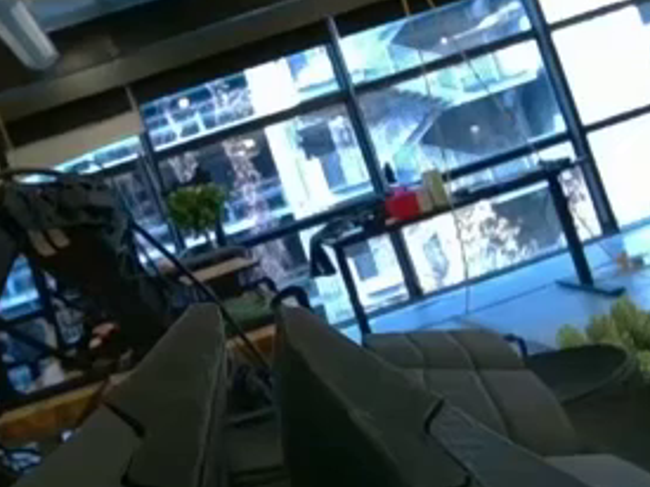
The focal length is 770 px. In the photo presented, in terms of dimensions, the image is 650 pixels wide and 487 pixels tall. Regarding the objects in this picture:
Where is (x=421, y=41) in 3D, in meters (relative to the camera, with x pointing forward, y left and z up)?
(4.233, -0.505, 1.092)

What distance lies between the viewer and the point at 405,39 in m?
4.217

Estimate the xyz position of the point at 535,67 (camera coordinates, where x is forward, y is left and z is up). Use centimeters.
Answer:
(433.4, -110.8, 95.4)

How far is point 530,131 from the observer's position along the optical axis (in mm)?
4335

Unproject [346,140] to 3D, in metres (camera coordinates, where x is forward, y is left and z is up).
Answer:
(4.199, -0.100, 0.557)

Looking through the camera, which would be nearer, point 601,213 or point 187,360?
point 187,360

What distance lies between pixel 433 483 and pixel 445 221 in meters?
4.033

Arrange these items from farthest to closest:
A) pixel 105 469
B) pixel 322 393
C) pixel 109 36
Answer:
pixel 109 36 > pixel 322 393 > pixel 105 469

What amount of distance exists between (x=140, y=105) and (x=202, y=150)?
1.353 ft

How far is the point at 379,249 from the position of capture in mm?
4005

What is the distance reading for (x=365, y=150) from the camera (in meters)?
4.218

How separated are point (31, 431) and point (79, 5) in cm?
272.4

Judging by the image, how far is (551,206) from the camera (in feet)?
13.635

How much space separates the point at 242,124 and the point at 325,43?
0.625 meters

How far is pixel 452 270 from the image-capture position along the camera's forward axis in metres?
4.065

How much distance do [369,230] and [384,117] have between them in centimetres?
66.3

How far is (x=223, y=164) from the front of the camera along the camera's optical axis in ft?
13.405

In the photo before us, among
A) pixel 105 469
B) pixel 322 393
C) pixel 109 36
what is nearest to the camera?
pixel 105 469

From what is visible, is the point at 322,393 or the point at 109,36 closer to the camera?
the point at 322,393

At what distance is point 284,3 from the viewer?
13.436 ft

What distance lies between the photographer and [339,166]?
4196 millimetres

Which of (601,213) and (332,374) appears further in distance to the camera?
(601,213)

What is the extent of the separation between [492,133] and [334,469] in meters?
4.355
